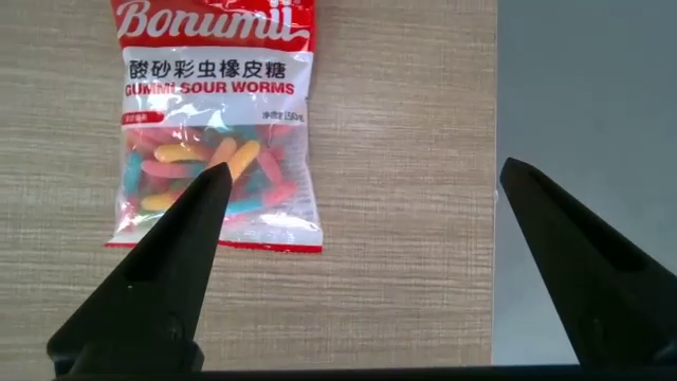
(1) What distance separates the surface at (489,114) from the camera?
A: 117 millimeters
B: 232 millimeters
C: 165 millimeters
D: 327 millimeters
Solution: B
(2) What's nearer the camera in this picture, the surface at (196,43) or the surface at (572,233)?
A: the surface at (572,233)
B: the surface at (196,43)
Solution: A
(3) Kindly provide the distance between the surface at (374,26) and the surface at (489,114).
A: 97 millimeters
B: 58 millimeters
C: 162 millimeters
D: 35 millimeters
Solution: A
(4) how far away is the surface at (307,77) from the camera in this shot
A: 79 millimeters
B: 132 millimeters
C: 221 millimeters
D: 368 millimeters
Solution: C
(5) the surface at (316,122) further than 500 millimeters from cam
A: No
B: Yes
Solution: A
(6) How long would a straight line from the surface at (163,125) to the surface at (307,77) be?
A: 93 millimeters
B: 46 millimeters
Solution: A
